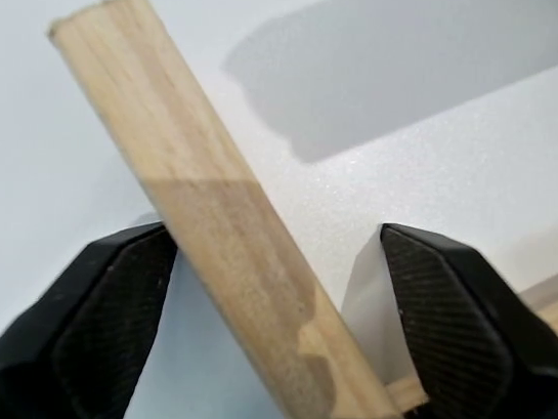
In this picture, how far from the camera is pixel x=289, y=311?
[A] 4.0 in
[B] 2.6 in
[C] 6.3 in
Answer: B
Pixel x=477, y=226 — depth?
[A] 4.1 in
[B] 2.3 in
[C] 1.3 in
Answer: A
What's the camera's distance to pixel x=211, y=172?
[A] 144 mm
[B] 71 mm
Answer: B
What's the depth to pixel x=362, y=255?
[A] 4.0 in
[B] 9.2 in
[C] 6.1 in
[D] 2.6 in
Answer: A
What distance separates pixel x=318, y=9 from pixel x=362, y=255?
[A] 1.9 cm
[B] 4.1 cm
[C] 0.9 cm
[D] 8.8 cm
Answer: D
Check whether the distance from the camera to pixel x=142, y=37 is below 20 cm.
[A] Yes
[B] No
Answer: A
